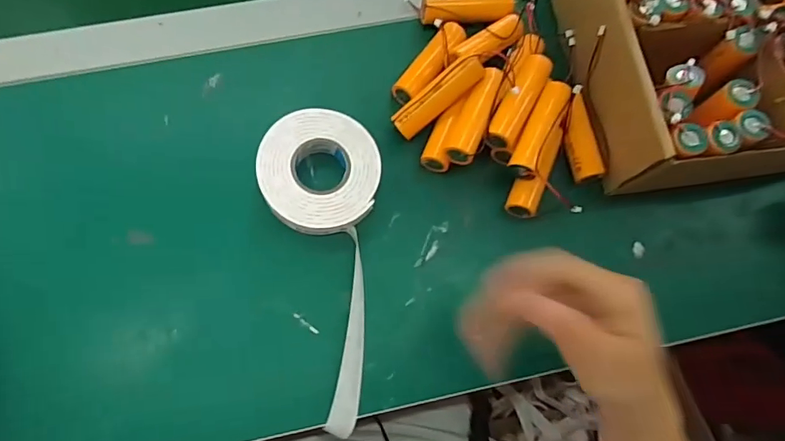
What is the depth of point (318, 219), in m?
0.327
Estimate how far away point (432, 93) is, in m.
0.340
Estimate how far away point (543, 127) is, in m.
0.335
